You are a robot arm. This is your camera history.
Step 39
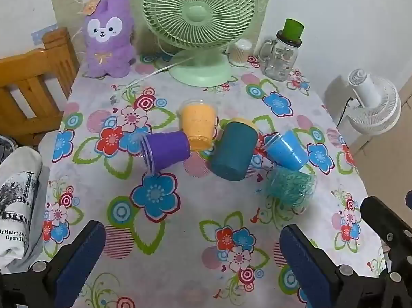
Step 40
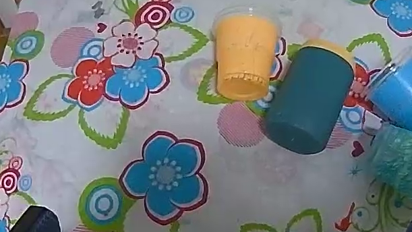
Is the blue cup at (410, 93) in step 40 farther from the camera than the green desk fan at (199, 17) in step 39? yes
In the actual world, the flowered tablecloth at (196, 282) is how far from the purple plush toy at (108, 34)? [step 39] around 21.5in
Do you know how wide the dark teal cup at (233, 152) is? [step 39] around 2.8in
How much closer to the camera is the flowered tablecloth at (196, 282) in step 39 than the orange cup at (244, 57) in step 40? 4.9in
